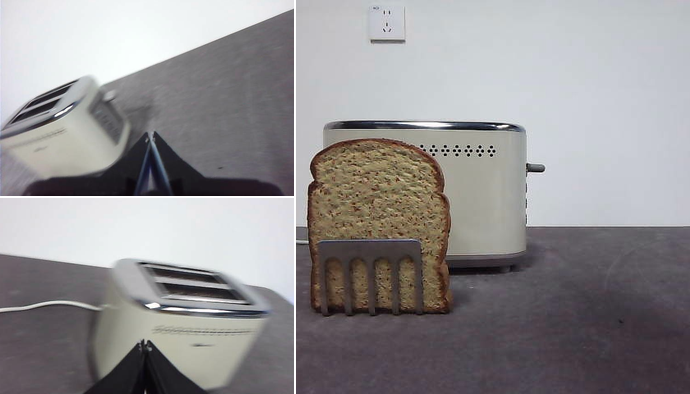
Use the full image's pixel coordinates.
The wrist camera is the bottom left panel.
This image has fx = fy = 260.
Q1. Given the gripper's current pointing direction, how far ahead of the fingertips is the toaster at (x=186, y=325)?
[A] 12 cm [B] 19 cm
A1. B

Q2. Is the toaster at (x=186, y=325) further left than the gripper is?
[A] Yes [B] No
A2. B

